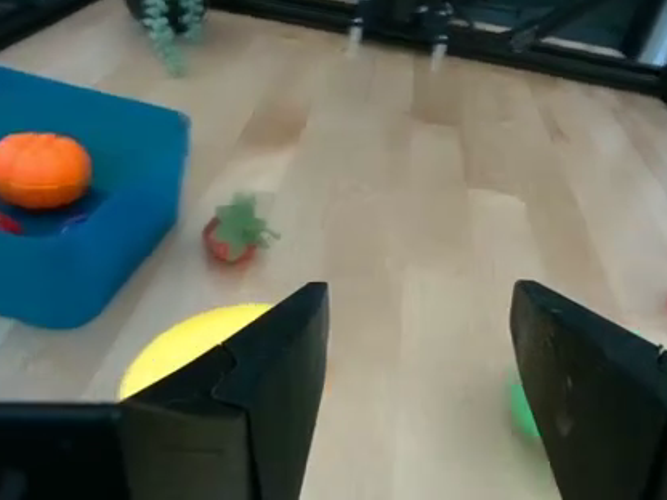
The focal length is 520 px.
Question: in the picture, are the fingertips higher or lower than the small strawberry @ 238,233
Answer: lower

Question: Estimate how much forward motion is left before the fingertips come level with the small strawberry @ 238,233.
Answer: approx. 0.173 metres

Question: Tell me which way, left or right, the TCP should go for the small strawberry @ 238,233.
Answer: left

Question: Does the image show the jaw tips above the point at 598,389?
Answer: yes

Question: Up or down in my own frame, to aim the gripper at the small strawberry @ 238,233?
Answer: down

